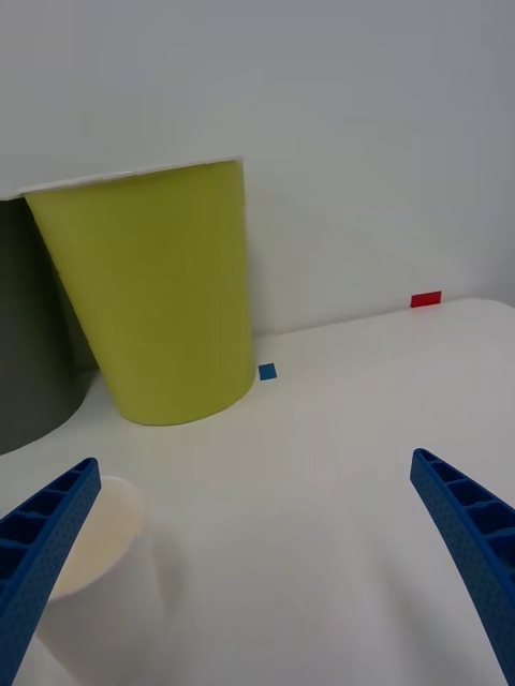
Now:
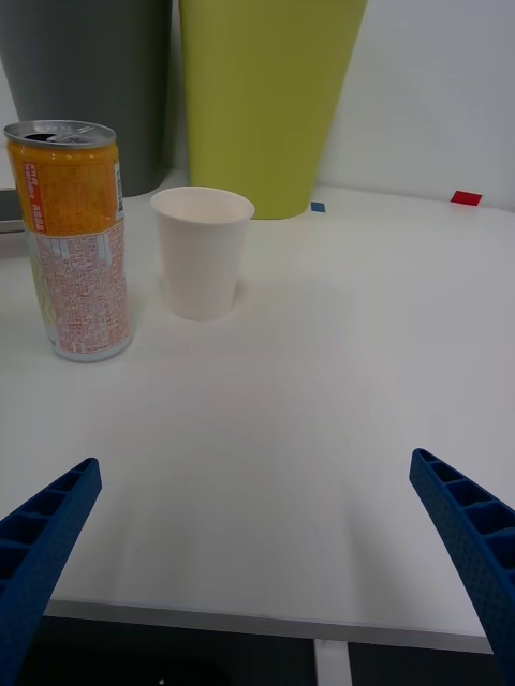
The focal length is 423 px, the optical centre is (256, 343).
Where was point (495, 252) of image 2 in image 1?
[488, 366]
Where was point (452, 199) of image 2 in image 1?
[411, 305]
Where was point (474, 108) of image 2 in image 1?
[397, 215]
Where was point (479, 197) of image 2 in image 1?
[439, 294]
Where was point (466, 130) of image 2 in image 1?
[397, 236]
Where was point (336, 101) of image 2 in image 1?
[244, 265]
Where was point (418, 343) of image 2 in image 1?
[459, 604]
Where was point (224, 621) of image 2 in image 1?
out of view
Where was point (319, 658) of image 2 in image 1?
out of view
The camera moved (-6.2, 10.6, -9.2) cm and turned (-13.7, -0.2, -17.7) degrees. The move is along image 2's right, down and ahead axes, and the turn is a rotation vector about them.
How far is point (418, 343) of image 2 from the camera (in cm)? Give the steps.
In image 1: (459, 604)
Lens distortion: small
Without the rotation = (459, 604) rotated by (13.7, 0.2, 17.7) degrees = (372, 523)
Parallax in y = 523 - 343 = 180 px
Pixels from centre = 523 - 343 = 180 px
Depth = (focal length * move down - pixels from centre * move ahead) / parallax = (423 * 10.6 - 180 * (-9.2)) / 180 = (4483.8 - (-1656)) / 180 = 6139.8 / 180 = 34.1 cm
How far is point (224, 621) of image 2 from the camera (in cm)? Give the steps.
In image 1: out of view, so can't triangulate
Depth ~ 16.7 cm
